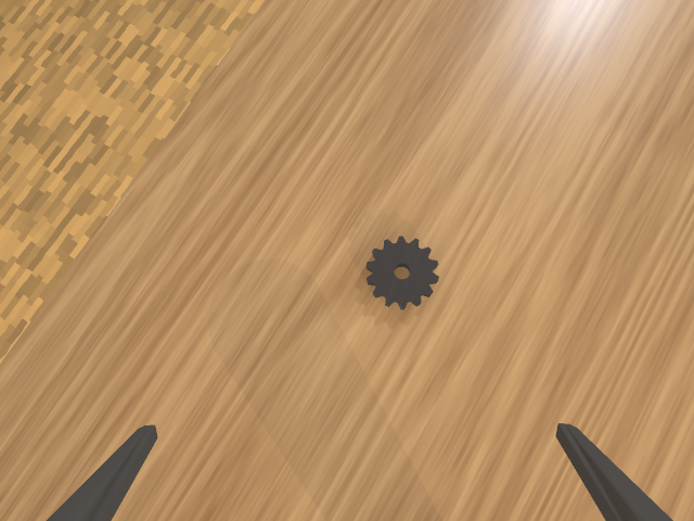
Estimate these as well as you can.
**Question:** Ranking point (446, 50) and point (578, 399) by distance from the camera, which comes out farther?
**Answer:** Point (446, 50).

**Question:** Estimate the distance between the camera and the gear at (408, 261). A rough figure will do.
**Answer:** ~28 centimetres.

**Question:** Point (561, 510) or point (88, 299), farther from camera?
**Answer:** Point (88, 299).

**Question:** how far between point (413, 292) and point (578, 399)
A rough figure will do.
**Answer:** ~12 centimetres.

**Question:** What's the z-distance of point (239, 188) from the camera? A rough figure will do.
**Answer:** ~31 centimetres.

**Question:** Tell me how far into the scene point (514, 107) sits, measured from the camera. A rough figure will do.
**Answer:** ~31 centimetres.

**Question:** Find the real distance, not the image one, between the gear at (408, 261) and point (514, 107). A rough figure will do.
**Answer:** ~14 centimetres.

